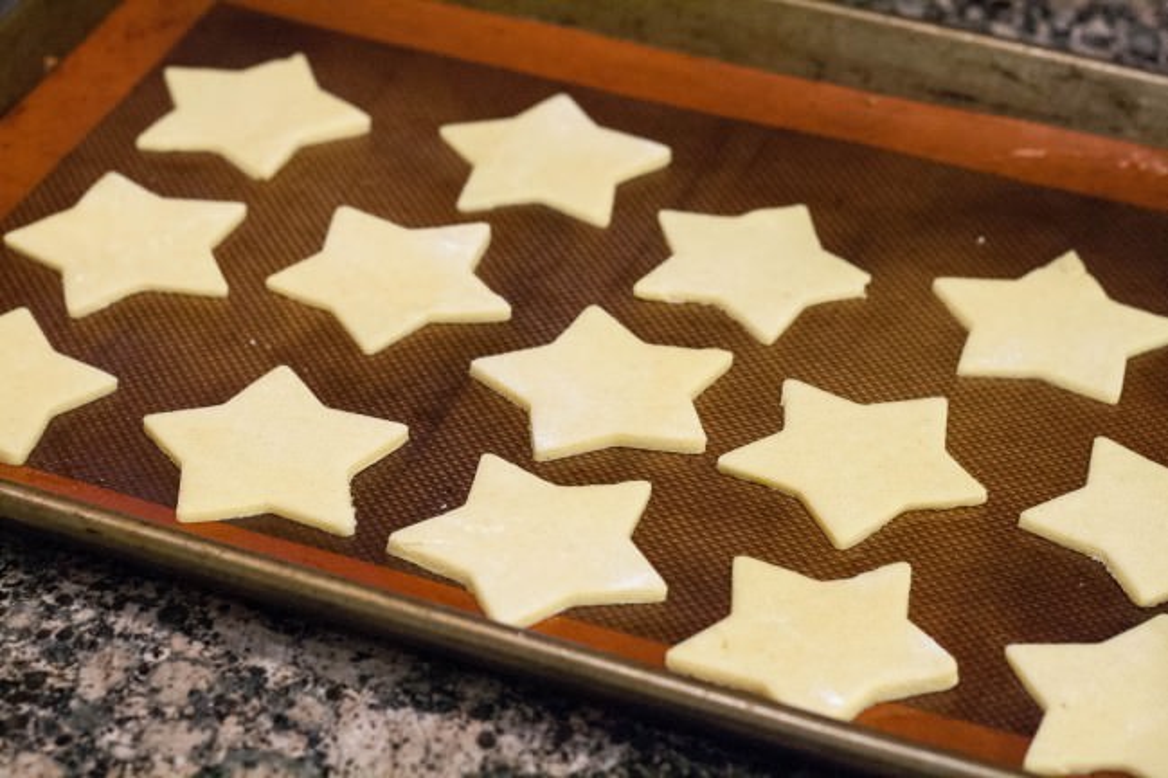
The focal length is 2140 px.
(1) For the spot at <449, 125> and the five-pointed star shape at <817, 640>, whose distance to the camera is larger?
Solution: The spot at <449, 125>
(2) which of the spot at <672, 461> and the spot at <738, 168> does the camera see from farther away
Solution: The spot at <738, 168>
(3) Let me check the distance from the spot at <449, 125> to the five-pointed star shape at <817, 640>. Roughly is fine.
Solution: About 25 centimeters
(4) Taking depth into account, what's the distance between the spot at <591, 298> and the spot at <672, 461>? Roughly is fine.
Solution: About 7 centimeters
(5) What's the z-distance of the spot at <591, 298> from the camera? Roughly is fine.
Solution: About 65 centimeters
